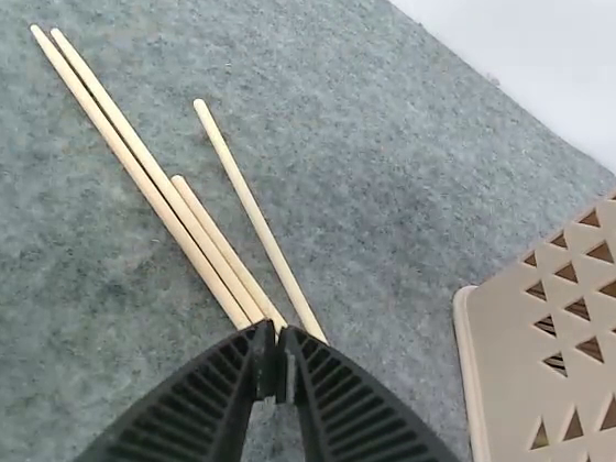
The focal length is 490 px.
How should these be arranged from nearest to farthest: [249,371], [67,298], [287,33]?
[249,371], [67,298], [287,33]

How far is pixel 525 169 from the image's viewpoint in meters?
0.351

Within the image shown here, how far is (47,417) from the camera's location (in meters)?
0.154

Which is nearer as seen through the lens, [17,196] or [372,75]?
[17,196]

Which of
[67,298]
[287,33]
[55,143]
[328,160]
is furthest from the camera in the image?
[287,33]

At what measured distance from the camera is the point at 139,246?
0.196 meters

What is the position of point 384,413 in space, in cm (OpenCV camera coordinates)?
(1.5, 3.5, 9.4)

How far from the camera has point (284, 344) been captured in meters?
0.129

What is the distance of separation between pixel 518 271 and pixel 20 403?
195mm

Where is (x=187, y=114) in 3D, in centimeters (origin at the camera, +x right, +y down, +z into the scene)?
(-5.9, -5.6, 24.5)

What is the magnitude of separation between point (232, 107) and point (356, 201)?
0.267 ft

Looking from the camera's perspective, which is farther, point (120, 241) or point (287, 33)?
point (287, 33)

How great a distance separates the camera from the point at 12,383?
0.155 metres

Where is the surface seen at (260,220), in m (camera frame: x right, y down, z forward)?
(-0.021, -0.005, 0.223)

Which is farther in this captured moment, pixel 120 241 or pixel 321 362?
pixel 120 241

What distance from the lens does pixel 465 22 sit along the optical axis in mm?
394

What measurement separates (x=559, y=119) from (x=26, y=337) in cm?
40.6

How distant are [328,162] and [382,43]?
144 mm

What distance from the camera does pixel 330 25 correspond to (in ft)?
1.140

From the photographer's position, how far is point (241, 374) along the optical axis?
0.111 meters

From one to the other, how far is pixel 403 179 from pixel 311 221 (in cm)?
7.5

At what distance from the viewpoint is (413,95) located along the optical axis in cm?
34.4

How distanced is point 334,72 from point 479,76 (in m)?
0.146
